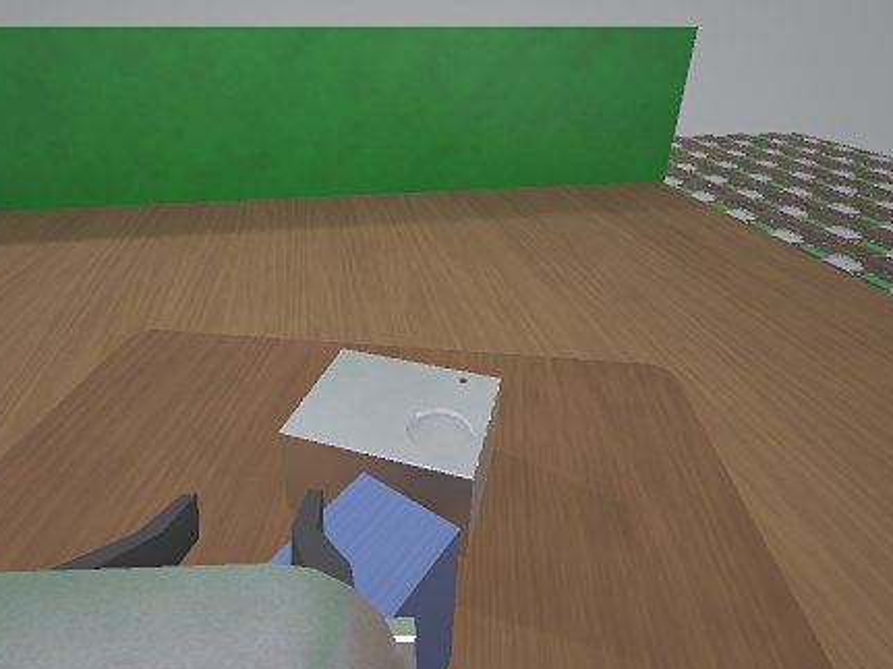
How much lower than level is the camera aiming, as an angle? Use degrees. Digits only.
32
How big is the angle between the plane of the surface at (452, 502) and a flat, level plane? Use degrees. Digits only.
90
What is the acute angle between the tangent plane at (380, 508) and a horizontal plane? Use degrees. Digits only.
0
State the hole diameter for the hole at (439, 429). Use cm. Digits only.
3
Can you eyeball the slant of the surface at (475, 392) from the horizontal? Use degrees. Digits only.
2
